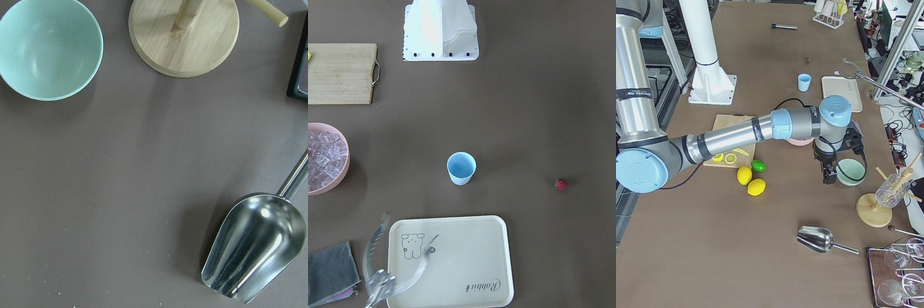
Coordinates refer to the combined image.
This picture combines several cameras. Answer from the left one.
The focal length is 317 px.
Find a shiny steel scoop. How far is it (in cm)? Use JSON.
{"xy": [253, 250], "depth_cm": 39.9}
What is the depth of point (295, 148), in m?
0.42
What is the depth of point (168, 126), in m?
0.43
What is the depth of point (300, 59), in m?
0.43
